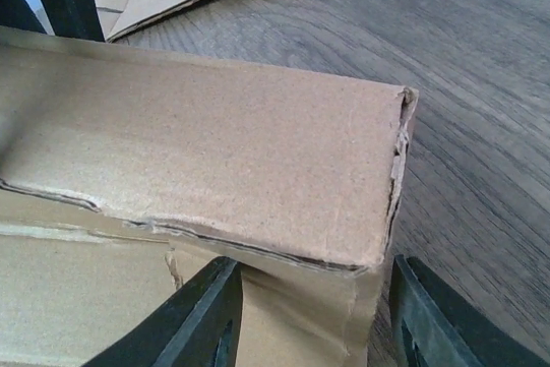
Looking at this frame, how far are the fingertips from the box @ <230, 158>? 1.4 inches
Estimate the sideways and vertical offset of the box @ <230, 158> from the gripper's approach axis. 0.8 inches to the left / 1.2 inches up
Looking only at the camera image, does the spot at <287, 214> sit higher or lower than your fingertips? higher
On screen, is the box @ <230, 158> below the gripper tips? no
